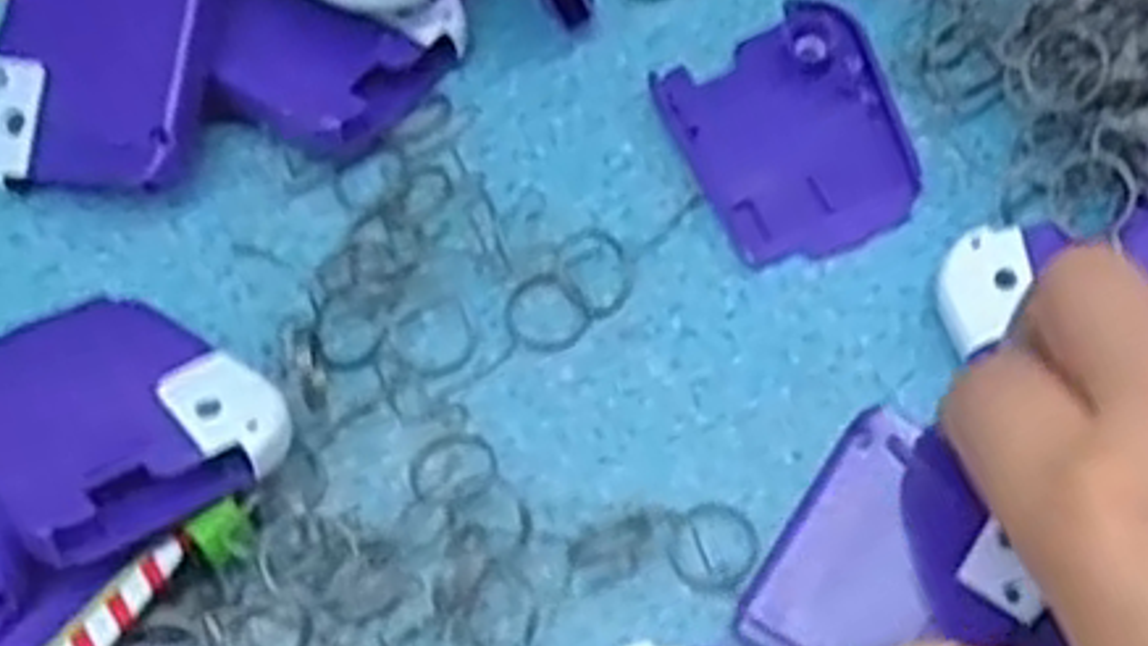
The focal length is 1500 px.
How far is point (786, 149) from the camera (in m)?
0.343
